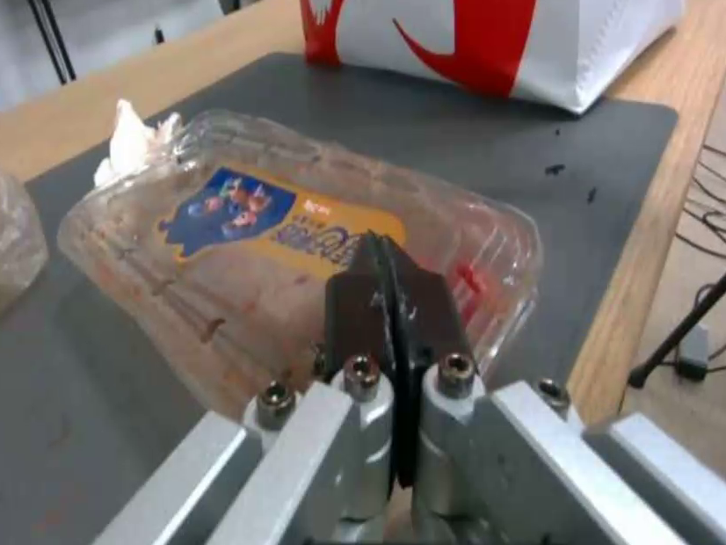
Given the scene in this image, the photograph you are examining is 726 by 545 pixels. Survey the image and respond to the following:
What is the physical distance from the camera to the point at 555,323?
0.17 meters

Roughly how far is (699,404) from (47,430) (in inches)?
46.94

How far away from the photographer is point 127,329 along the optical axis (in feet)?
0.65

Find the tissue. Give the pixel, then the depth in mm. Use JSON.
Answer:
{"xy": [130, 136], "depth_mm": 273}

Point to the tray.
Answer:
(296, 256)

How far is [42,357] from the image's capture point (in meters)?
0.19

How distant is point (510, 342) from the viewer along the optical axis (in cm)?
16.6

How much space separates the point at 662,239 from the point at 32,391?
0.929 feet

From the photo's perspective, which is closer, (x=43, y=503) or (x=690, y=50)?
(x=43, y=503)

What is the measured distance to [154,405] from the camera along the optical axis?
0.544 feet

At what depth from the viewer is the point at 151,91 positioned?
0.45 metres

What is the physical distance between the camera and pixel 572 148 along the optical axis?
0.25m

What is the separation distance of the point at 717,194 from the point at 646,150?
160.3 cm

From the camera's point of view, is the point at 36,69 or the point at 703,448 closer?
the point at 703,448

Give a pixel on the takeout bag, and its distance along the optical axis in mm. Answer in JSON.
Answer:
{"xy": [499, 10], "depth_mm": 266}

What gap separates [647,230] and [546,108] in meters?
0.11

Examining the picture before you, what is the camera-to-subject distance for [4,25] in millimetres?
2136

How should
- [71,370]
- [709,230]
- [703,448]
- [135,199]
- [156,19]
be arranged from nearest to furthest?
[71,370]
[135,199]
[703,448]
[709,230]
[156,19]

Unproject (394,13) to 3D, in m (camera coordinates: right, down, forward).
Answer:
(0.023, -0.145, 0.317)

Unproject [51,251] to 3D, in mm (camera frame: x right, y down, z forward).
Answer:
(-190, -9, 249)
